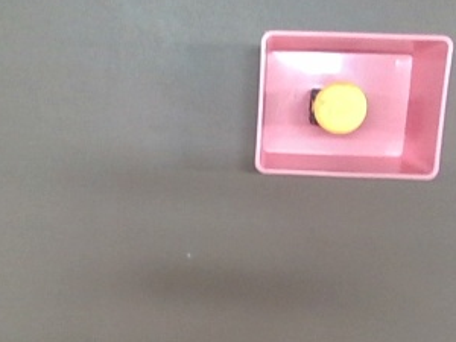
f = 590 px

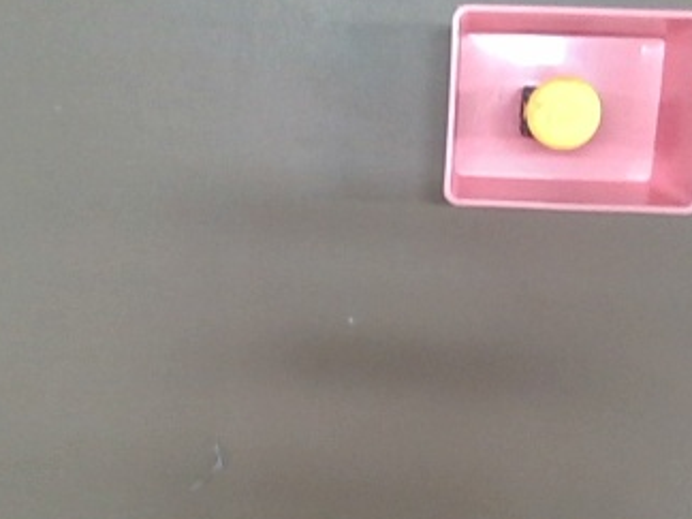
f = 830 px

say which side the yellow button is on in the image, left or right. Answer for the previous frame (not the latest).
Right
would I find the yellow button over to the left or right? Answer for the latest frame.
Right
